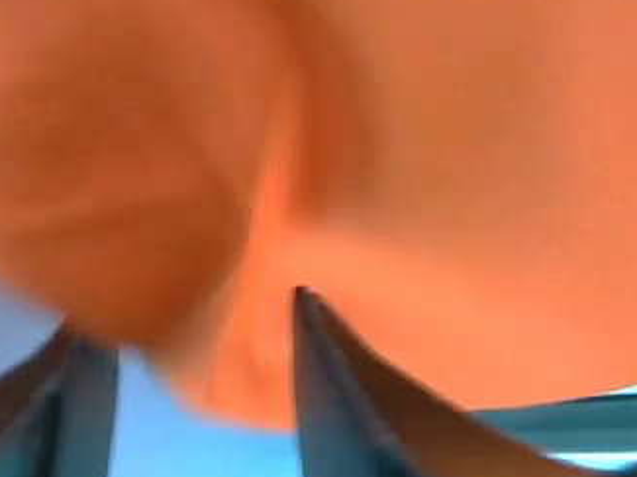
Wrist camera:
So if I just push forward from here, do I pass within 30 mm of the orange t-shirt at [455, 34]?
Nope
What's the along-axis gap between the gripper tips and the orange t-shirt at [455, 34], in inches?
1.5
